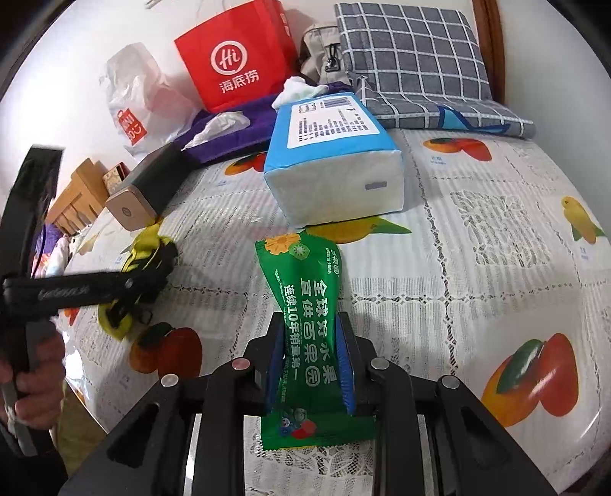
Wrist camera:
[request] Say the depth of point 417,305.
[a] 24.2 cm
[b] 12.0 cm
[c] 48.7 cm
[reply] b
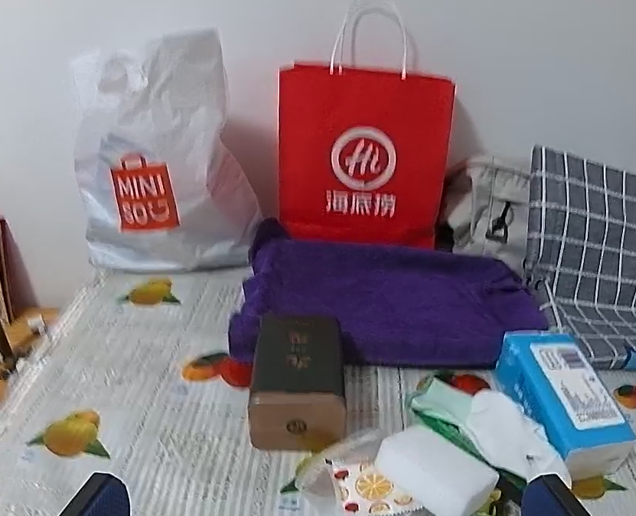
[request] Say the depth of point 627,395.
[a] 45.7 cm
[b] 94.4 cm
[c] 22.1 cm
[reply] a
